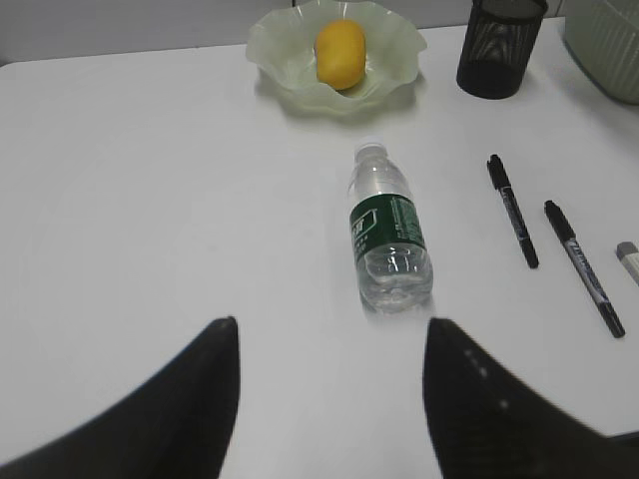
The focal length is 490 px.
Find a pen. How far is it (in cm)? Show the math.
Location: (560, 224)
Endpoints: (548, 201), (620, 336)
Apparent size = √((620 − 548)² + (336 − 201)²) = 153 px
True size ≈ 14.1 cm
Distance from the camera = focal length × true size / apparent size = 490 × 14.1 / 153 = 45.2 cm
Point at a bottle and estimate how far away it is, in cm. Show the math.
Location: (389, 248)
Endpoints: (351, 229), (417, 218)
Apparent size = √((417 − 351)² + (229 − 218)²) = 67 px
True size ≈ 5.5 cm
Distance from the camera = focal length × true size / apparent size = 490 × 5.5 / 67 = 40.2 cm
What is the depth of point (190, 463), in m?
0.084
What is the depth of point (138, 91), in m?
0.612
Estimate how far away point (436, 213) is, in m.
0.477
